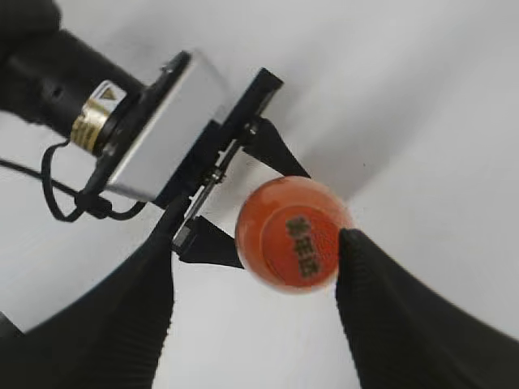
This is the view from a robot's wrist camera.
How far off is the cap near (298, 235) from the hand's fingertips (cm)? ~2.9 centimeters
